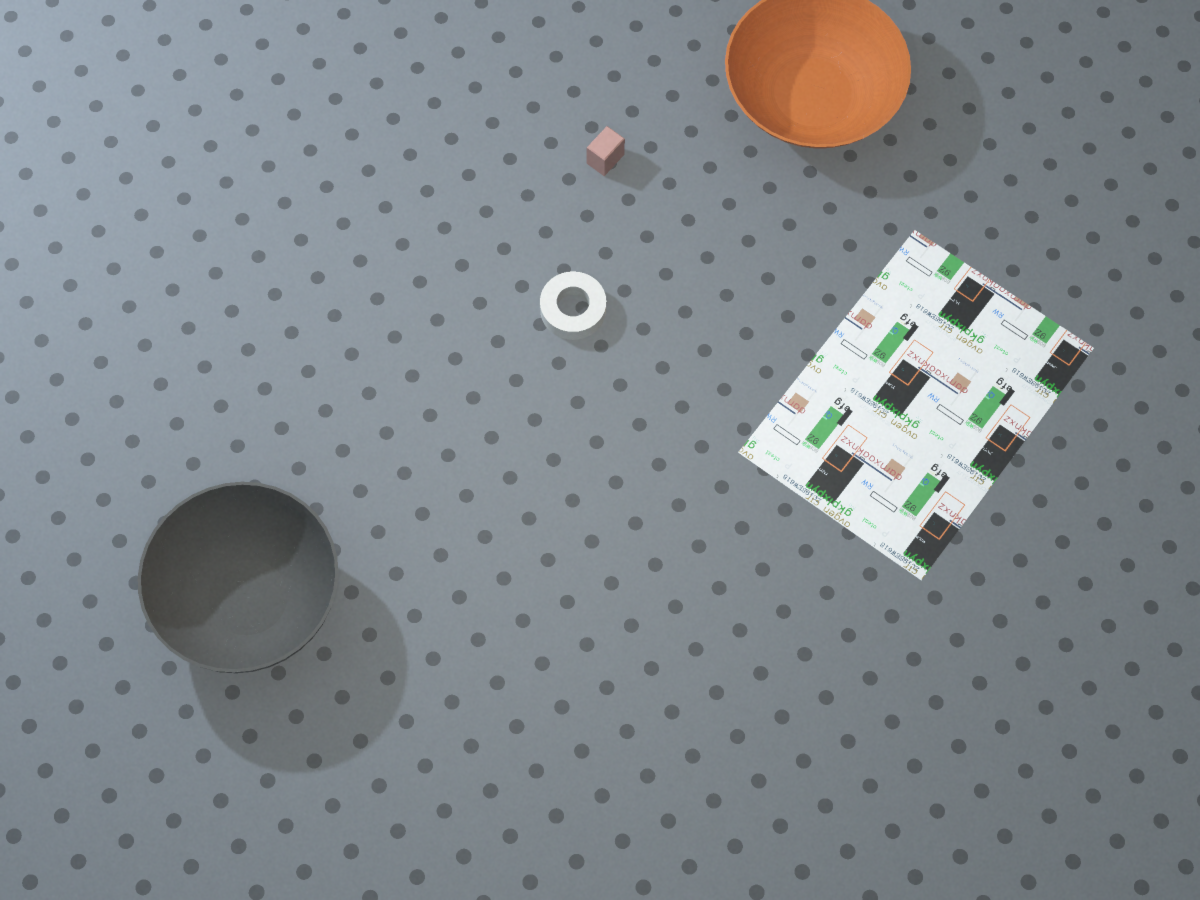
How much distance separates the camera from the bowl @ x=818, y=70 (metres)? 2.29m.
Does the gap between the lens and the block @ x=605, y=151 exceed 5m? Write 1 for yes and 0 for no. 0
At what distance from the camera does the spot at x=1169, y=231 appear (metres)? 2.23m.
